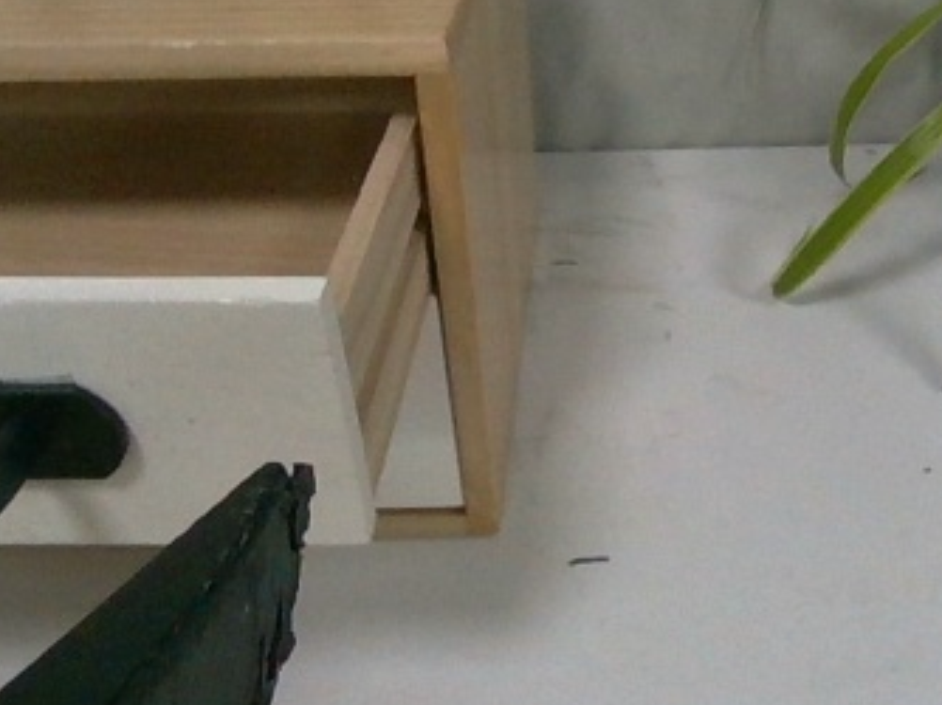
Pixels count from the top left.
### Is the drawer at (201,252) less than 15 centimeters from where the fingers end?
No

